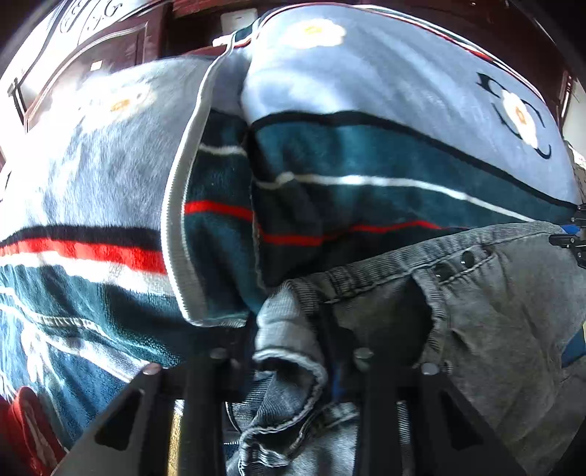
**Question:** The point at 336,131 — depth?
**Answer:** 0.123 m

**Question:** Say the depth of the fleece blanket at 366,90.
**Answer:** 0.122 m

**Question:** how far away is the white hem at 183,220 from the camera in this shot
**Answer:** 0.090 m

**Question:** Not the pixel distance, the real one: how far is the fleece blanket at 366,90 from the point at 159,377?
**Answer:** 0.197 m

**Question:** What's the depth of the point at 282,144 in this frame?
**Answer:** 0.124 m

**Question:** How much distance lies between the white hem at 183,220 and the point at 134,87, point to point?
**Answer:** 0.152 m

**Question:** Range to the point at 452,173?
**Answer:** 0.135 m

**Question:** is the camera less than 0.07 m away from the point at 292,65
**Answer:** No

